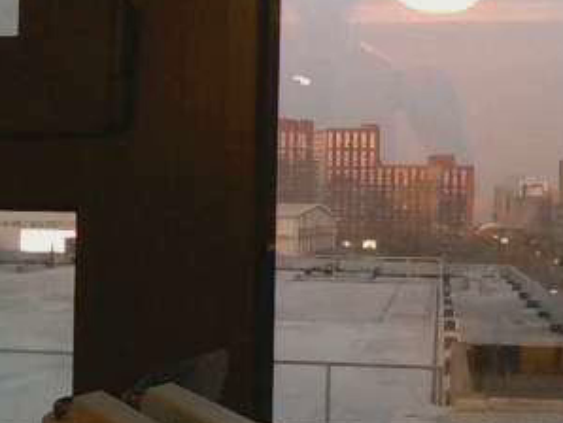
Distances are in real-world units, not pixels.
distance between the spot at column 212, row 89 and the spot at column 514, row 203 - 23.8 cm
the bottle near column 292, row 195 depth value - Not in the image
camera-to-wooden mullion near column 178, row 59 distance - 51.5 cm
